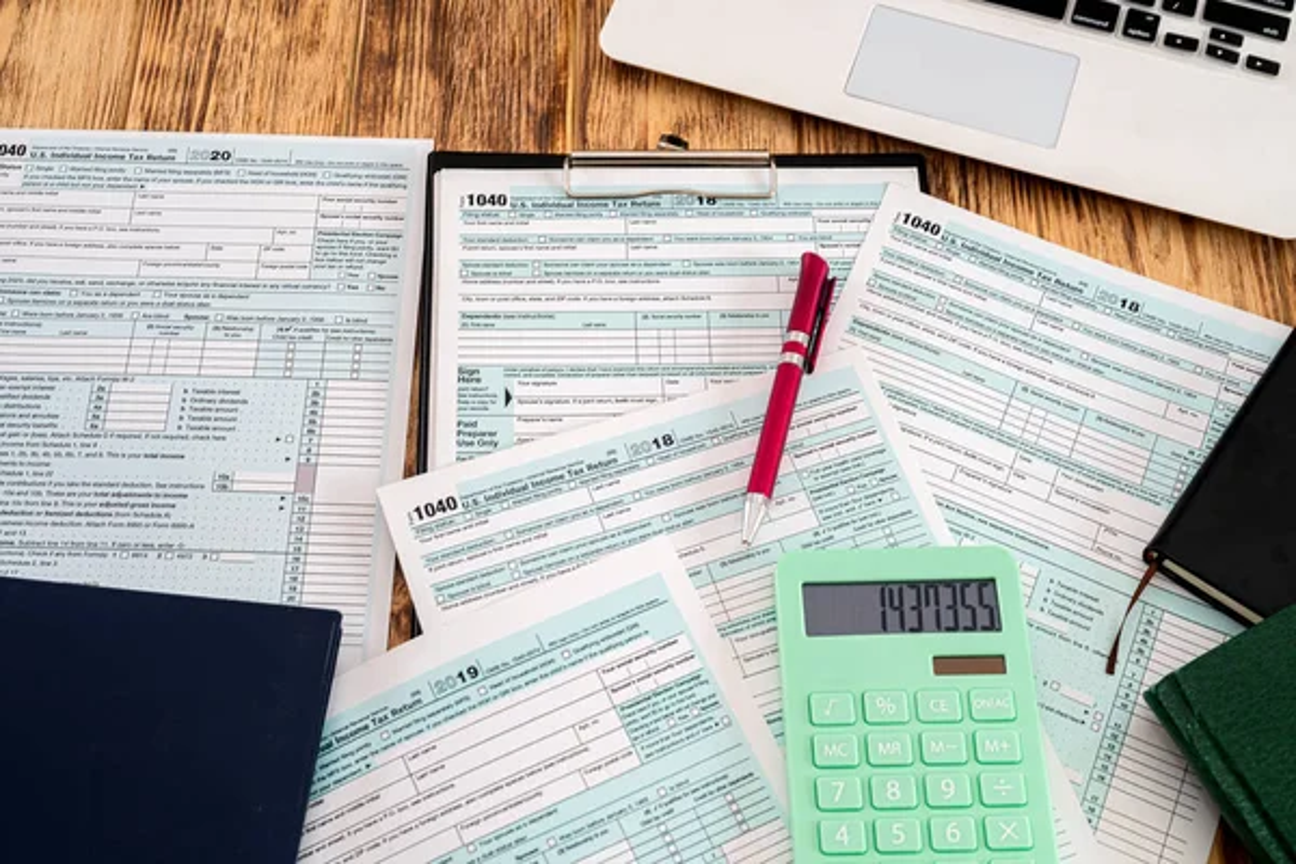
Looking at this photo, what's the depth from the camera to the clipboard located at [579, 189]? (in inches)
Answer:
33.6 in from the camera.
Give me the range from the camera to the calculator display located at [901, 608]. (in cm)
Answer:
Approximately 77.0 cm.
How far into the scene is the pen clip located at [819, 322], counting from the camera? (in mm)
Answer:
Somewhere near 820 mm.
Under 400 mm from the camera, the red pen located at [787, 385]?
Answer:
No.
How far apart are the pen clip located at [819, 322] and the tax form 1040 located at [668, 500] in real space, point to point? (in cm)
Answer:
That's roughly 10.2 cm.
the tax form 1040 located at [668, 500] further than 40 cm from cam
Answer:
Yes.
